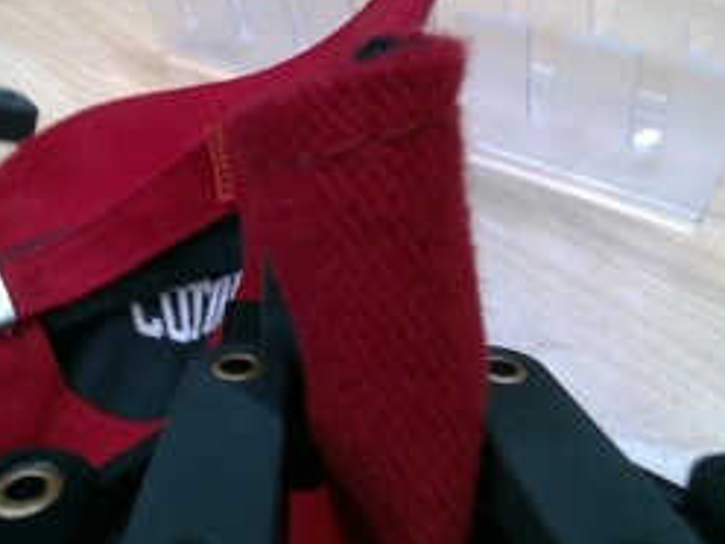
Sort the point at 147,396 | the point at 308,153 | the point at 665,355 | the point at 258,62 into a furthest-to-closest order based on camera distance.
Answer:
the point at 258,62 > the point at 665,355 > the point at 147,396 > the point at 308,153

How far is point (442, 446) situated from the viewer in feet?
0.221

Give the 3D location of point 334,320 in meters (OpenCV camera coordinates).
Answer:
(-0.003, 0.005, 0.063)

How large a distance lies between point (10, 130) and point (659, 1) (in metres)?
0.258

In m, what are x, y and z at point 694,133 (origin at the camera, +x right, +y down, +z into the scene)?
(0.116, -0.050, 0.240)

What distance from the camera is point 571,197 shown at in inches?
10.75

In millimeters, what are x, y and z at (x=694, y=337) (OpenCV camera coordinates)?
(111, 22, 232)

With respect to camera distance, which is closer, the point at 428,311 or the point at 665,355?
the point at 428,311

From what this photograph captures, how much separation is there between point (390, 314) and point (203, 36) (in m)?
0.321

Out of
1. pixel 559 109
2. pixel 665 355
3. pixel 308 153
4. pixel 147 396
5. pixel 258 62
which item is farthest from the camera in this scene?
pixel 258 62

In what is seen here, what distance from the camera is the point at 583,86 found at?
246mm

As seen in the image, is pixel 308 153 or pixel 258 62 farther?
pixel 258 62

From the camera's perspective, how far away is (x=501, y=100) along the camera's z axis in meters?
0.271

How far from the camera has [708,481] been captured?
66mm

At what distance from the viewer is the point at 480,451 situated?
0.072 meters

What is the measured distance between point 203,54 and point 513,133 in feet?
0.599

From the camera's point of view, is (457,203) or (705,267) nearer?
(457,203)

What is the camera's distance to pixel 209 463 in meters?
0.061

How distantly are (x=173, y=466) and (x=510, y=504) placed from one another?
0.033 meters

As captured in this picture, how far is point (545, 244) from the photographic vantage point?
260mm

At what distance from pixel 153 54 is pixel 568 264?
264mm

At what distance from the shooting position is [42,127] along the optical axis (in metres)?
0.335
